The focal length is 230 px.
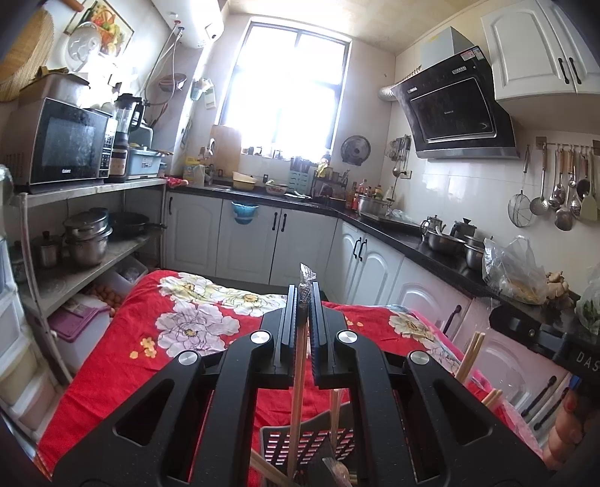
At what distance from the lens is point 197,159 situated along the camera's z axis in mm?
1791

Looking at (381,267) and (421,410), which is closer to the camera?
(421,410)

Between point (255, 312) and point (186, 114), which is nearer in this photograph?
point (255, 312)

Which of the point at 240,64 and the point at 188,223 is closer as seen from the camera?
the point at 188,223

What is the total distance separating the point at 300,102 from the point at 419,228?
1.673m

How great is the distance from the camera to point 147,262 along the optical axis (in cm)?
131.4

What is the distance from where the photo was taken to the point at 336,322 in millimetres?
89

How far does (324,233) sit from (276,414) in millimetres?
1465

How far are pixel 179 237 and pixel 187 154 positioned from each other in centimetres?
84.2

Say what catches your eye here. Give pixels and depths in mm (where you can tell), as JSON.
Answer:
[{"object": "dark slotted utensil basket", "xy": [308, 445]}, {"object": "metal shelf", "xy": [86, 191]}, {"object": "red floral cloth", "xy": [179, 326], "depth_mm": 381}, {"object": "black counter", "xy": [412, 240]}]

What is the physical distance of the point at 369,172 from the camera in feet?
7.020

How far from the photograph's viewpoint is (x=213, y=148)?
166.1 cm

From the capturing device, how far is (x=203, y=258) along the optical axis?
157.9 centimetres

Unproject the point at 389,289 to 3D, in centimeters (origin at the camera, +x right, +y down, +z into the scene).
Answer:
(39.5, 22.0, 95.1)

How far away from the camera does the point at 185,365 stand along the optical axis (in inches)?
2.39

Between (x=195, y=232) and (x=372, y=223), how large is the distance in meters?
1.173

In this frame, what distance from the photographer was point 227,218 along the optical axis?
1.526 metres

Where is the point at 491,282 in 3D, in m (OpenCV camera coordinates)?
(0.509, 0.115, 0.447)
